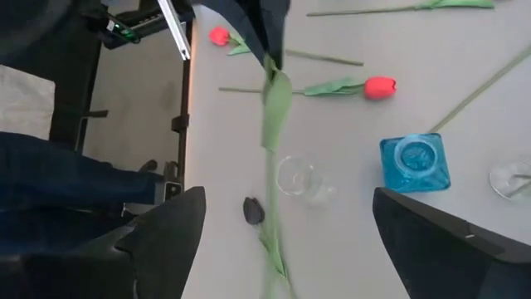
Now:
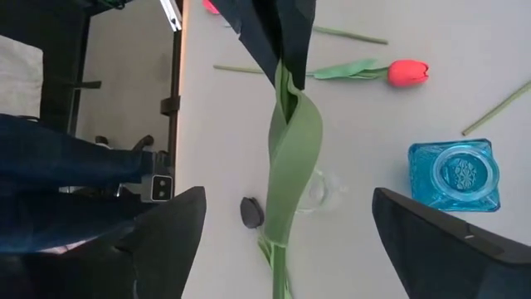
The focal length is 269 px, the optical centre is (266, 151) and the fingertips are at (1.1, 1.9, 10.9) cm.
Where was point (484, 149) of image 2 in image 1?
[432, 137]
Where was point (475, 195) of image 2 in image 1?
[427, 172]
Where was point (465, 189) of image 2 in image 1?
[420, 169]
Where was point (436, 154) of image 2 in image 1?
[396, 143]
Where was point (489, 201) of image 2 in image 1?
[441, 179]
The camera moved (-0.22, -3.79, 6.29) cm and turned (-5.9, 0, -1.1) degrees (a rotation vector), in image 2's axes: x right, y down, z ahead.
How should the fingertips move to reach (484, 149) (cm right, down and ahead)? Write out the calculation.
Same point in image 1: (432, 137)
Lens distortion: small
Corrected for the turn = (432, 137) rotated by (5.9, 0, 1.1) degrees = (434, 112)
Parallax in x = 434 - 484 = -50 px
Pixels from centre = 434 - 266 = 168 px
Depth = (focal length * move right - pixels from centre * move ahead) / parallax = (269 * (-0.22) - 168 * 6.29) / (-50) = (-59.18 - 1056.72) / (-50) = -1115.9 / (-50) = 22.3 cm
Right of the camera ≈ 18.3 cm
Down from the camera ≈ -0.2 cm
Offset = (right, down, depth) - fingertips = (18.3, -0.2, 22.3) - (1.1, 1.9, 10.9) = (17.2, -2.1, 11.4) cm
If I closed now, would that point be between the fingertips? no
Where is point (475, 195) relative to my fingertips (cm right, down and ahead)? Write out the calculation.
Same point in image 1: (427, 172)
Lens distortion: small
Corrected for the turn = (427, 172) rotated by (5.9, 0, 1.1) degrees = (426, 147)
Parallax in x = 426 - 475 = -49 px
Pixels from centre = 426 - 266 = 160 px
Depth = (focal length * move right - pixels from centre * move ahead) / parallax = (269 * (-0.22) - 160 * 6.29) / (-49) = (-59.18 - 1006.4) / (-49) = -1065.58 / (-49) = 21.7 cm
Right of the camera ≈ 17.1 cm
Down from the camera ≈ 3.7 cm
Offset = (right, down, depth) - fingertips = (17.1, 3.7, 21.7) - (1.1, 1.9, 10.9) = (16.0, 1.8, 10.8) cm
If I closed now, would that point be between the fingertips? no
